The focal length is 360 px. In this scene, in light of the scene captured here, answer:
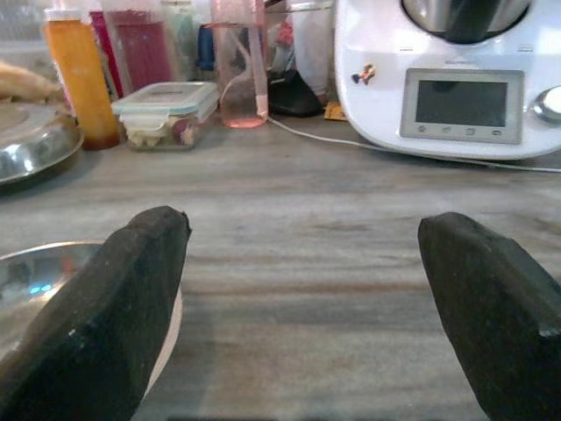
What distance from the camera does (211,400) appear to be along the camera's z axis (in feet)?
0.572

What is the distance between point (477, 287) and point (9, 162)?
1.364 ft

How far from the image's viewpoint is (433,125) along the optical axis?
38.9 cm

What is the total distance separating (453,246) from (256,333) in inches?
5.96

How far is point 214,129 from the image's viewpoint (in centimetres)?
52.8

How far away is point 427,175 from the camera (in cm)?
38.1

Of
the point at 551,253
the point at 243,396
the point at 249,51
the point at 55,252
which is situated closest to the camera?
the point at 243,396

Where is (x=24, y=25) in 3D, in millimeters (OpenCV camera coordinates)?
(-472, -331, 655)

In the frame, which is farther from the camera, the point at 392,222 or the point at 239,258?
the point at 392,222

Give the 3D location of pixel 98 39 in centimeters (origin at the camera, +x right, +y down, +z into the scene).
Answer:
(-30.4, -27.7, 59.1)

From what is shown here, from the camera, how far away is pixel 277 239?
287 millimetres

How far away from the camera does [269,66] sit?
0.586m

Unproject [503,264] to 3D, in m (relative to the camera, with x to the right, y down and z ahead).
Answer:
(0.043, 0.011, 0.069)

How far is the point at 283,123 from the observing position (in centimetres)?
54.2

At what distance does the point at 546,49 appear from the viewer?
0.387 meters

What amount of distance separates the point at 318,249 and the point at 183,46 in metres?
0.510

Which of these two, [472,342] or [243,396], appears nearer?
[472,342]

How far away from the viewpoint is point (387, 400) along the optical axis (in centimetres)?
17.2

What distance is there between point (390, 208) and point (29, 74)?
0.506 meters

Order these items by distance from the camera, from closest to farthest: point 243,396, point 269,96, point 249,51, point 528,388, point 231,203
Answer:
point 528,388
point 243,396
point 231,203
point 249,51
point 269,96

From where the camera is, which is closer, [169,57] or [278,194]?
[278,194]

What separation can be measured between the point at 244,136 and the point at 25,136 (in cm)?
25.2

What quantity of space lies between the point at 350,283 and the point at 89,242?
0.176 metres
